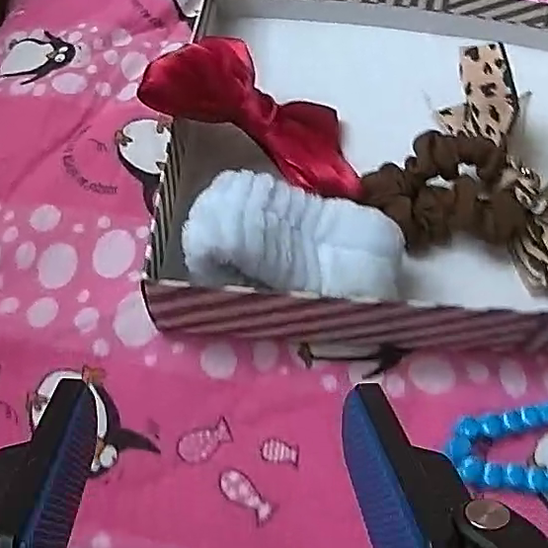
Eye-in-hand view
Operator: For the brown scrunchie at column 440, row 192 to have a larger x coordinate than the white scrunchie at column 287, row 240, which way must the x-axis increase across the image: right or left?
A: left B: right
Robot: B: right
Operator: If a sideways scanning beam hits the white scrunchie at column 287, row 240 after the brown scrunchie at column 440, row 192, is it travelling toward the left or right?
A: right B: left
Robot: B: left
Operator: Suppose the picture is shown in a mirror. Does the striped-rim white tray at column 472, row 323 then appear on the left?
A: yes B: no
Robot: A: yes
